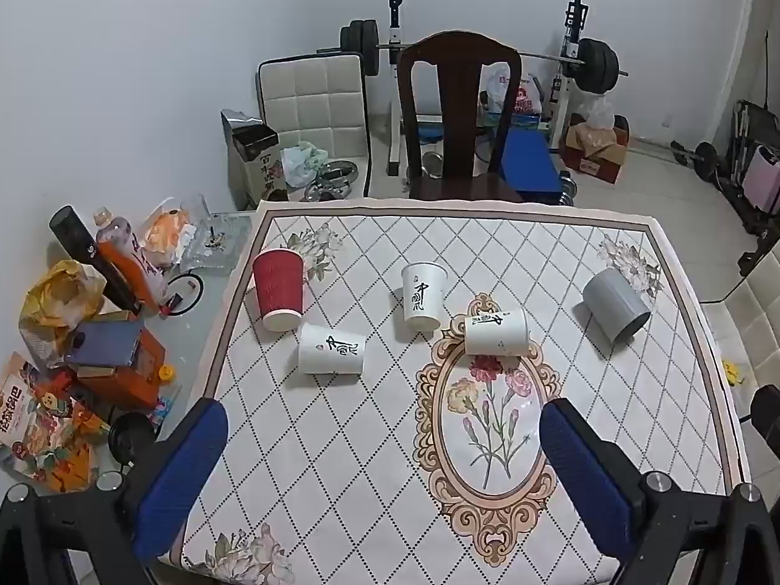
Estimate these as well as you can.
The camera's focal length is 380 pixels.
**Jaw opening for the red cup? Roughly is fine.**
3 inches

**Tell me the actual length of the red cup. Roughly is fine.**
5 inches

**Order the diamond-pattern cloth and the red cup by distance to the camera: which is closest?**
The diamond-pattern cloth

